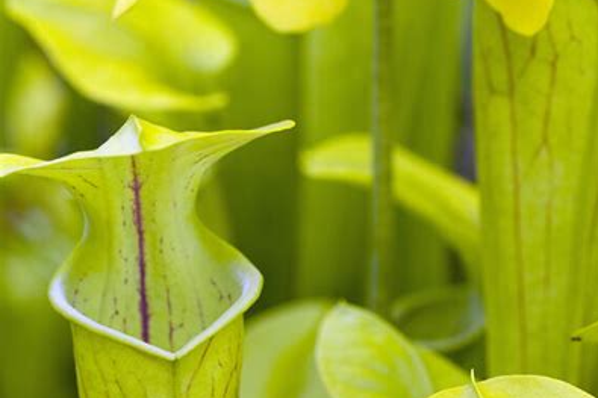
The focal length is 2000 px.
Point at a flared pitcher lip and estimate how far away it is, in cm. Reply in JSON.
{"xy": [150, 347], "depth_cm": 35.0}
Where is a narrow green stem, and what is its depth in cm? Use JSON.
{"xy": [382, 135], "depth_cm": 40.6}
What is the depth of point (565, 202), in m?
0.400
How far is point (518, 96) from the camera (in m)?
0.393
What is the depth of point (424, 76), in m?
0.523
